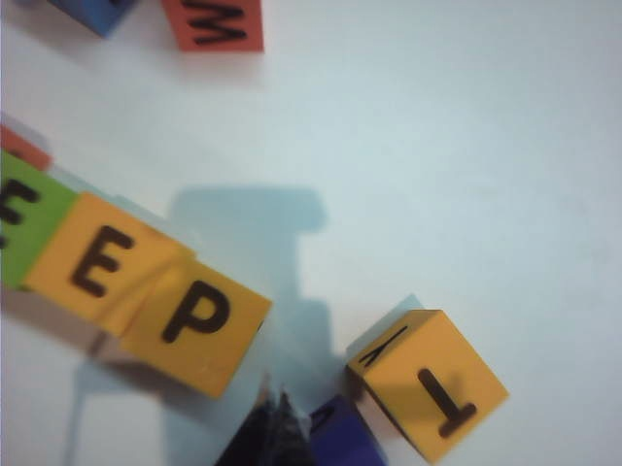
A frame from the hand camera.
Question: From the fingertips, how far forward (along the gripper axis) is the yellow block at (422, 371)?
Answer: 8.0 centimetres

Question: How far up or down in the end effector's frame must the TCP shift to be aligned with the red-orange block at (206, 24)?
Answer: up 5.1 centimetres

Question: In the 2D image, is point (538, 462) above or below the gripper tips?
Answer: below

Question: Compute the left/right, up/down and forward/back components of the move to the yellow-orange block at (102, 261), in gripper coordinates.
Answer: left 9.0 centimetres, down 3.4 centimetres and forward 9.9 centimetres

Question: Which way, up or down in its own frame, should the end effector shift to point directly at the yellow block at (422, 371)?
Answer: down

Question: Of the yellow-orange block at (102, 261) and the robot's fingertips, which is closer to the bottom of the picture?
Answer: the robot's fingertips

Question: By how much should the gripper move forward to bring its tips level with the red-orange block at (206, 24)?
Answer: 20.5 centimetres

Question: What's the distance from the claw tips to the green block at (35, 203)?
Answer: 16.5 centimetres

